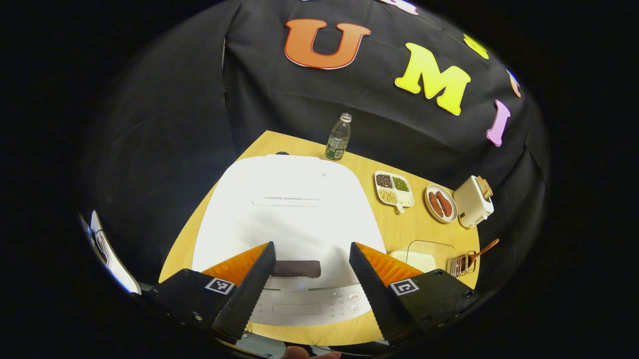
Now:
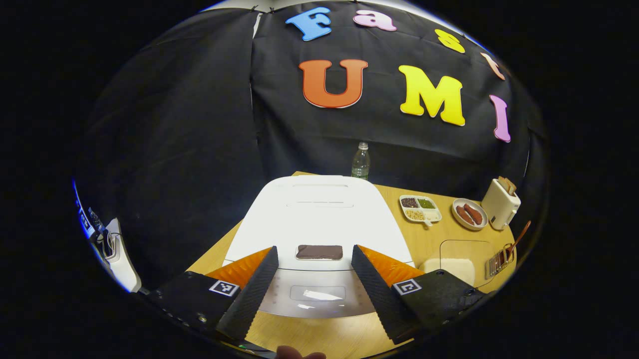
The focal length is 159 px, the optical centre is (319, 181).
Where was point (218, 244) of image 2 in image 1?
[187, 226]
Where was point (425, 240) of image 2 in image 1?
[394, 226]
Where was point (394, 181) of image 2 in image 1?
[371, 152]
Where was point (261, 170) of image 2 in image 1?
[229, 131]
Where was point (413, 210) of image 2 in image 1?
[386, 191]
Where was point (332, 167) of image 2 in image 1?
[306, 130]
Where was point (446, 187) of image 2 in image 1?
[422, 167]
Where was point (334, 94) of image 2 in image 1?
[321, 55]
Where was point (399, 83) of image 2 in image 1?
[401, 57]
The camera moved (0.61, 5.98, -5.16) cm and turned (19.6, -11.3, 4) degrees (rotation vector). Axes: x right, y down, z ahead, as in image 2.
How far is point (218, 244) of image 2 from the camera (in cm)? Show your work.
Match in image 1: (187, 226)
Lens distortion: too large to triangulate
Estimated depth ≈ 31.8 cm
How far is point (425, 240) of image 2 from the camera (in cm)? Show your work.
Match in image 1: (394, 226)
Lens distortion: too large to triangulate
Estimated depth ≈ 33.0 cm
